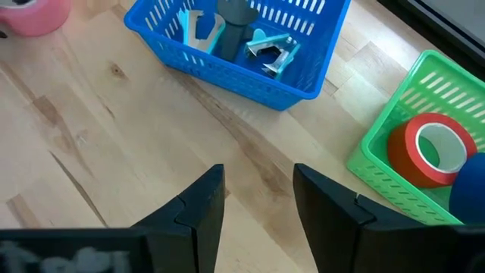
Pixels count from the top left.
If the next step is grabbing the blue roll located at (470,192), which way, right or left in the camera image, should the gripper head?
=> right
Suppose a robot must pull the red roll located at (409,160), not push it, so it ends up further off-centre in the image. Which side of the red roll located at (409,160) should the gripper hold, left or right?
=> right
